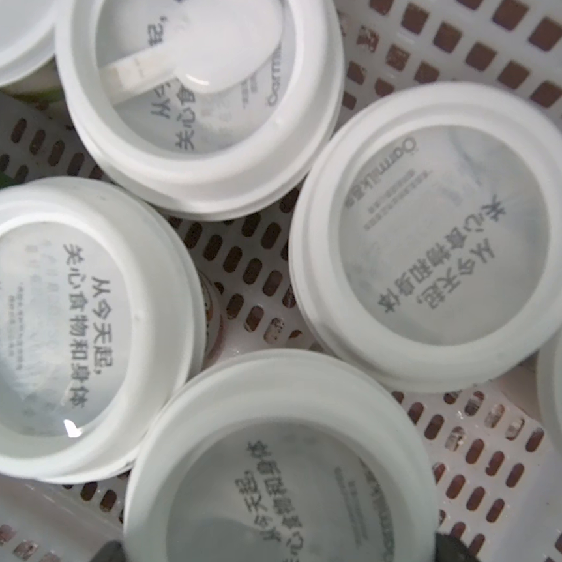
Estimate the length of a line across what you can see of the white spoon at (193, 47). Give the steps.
Real span: about 2.1 cm
Opposite edges: (171, 17), (225, 89)
Span in the image = sqrt((225 - 171)^2 + (89 - 17)^2) = 90 px
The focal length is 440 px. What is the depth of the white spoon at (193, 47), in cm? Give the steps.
Distance from the camera = focal length * real span / span in the image = 440 * 2.1 / 90 = 10.3 cm
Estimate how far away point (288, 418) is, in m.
0.091
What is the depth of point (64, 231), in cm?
10.7
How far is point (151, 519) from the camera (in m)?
0.090
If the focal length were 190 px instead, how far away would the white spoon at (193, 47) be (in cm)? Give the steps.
Distance from the camera = focal length * real span / span in the image = 190 * 2.1 / 90 = 4.4 cm
